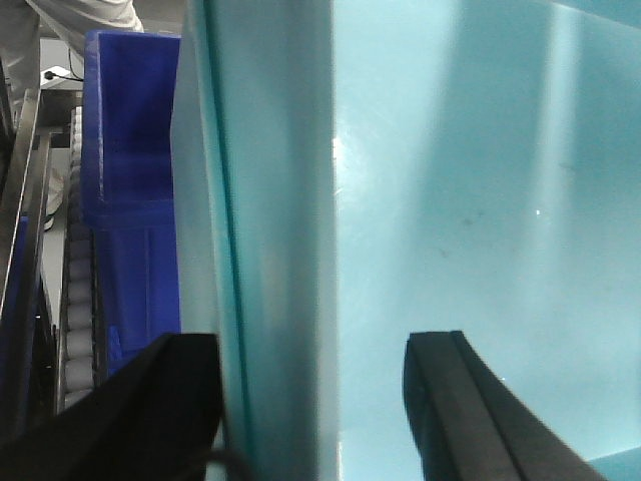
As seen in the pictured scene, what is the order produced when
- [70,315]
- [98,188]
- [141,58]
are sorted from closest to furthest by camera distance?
[98,188] → [70,315] → [141,58]

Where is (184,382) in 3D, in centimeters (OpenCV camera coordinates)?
(-2.3, 3.1, 9.4)

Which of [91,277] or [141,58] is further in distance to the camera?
[141,58]

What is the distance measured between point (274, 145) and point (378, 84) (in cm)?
4.2

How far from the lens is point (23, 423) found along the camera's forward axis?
0.401 meters

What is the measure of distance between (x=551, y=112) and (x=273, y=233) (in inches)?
6.78

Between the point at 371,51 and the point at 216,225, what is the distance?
0.231 ft

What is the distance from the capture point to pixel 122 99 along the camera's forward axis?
29.42 inches

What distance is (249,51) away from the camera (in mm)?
134

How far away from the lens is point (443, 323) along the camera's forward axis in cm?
17.6

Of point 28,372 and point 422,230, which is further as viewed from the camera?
point 28,372

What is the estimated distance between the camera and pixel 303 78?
0.117 m

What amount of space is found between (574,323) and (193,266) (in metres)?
0.176

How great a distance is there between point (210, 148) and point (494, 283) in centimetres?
12.2

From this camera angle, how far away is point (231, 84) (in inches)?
5.79

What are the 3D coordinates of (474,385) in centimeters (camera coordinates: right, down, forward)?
(2.9, 2.9, 8.7)

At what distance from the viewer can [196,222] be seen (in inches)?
7.81

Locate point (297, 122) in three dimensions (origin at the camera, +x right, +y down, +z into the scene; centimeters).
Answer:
(-0.3, -2.3, 11.8)

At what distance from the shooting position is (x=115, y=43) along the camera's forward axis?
71.5 centimetres

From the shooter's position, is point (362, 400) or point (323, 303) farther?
point (362, 400)

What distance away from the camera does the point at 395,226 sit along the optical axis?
161mm

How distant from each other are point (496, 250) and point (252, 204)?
0.114 meters

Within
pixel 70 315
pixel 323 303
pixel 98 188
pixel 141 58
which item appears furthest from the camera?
pixel 141 58
